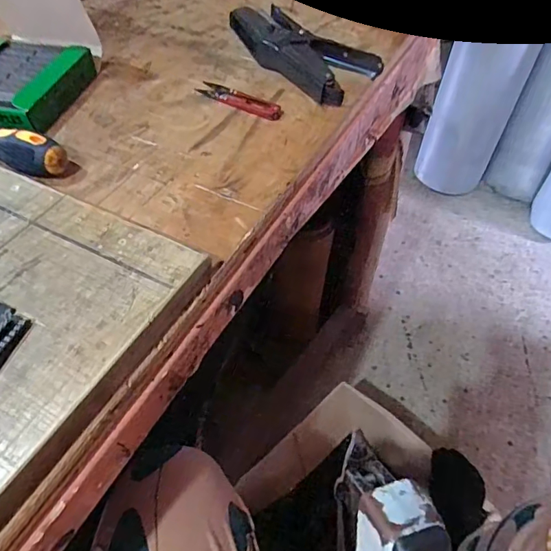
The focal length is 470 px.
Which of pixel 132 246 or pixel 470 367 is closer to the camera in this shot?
pixel 132 246

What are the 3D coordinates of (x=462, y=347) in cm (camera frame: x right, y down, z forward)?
(48.9, 18.7, 123.5)

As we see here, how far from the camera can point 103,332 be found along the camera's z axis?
0.273 m

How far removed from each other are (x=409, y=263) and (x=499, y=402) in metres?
0.463

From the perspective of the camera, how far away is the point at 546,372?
1196 mm

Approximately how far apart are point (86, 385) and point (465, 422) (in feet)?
3.448

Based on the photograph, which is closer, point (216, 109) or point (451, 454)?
point (216, 109)

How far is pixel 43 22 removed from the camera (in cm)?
49.8

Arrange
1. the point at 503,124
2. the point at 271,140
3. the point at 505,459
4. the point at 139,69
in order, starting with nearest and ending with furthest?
1. the point at 271,140
2. the point at 139,69
3. the point at 505,459
4. the point at 503,124

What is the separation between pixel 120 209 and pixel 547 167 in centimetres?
154.7

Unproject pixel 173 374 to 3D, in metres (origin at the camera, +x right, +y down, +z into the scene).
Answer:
(-0.069, 0.067, 0.317)

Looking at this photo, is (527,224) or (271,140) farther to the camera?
(527,224)

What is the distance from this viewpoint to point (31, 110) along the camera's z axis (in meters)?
0.429

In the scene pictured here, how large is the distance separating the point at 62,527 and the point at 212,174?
27.6 cm

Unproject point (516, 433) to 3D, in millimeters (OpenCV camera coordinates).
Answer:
(552, 362, 1085)

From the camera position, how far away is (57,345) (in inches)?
10.49

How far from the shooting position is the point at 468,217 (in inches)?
61.80

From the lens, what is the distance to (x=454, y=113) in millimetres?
1498

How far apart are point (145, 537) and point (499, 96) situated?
1.553 metres

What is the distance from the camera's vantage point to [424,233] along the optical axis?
4.950 feet

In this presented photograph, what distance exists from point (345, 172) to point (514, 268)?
43.37 inches

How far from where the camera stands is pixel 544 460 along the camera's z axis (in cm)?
105.3

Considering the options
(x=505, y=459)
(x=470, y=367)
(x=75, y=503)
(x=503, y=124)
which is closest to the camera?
(x=75, y=503)
